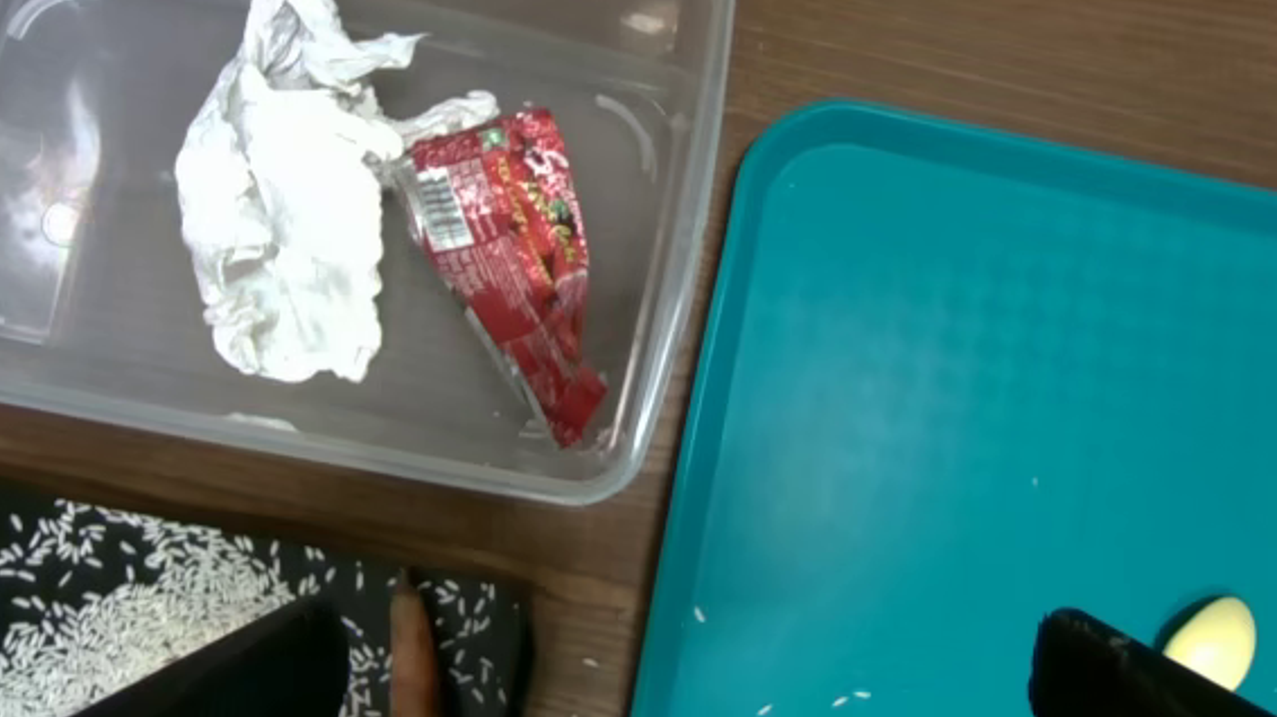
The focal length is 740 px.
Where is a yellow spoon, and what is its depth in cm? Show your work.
Position in the image: (1214, 643)
Opposite edges: (1188, 620), (1251, 655)
Size in pixels = sqrt((1251 - 1188)^2 + (655 - 620)^2) = 72 px
Real size ≈ 3.1 cm
Distance from the camera = focal length * real size / size in pixels = 740 * 3.1 / 72 = 31.9 cm
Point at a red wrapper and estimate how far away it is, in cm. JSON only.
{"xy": [488, 188], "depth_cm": 29.3}
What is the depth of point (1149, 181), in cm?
32.6
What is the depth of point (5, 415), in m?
0.298
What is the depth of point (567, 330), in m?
0.278
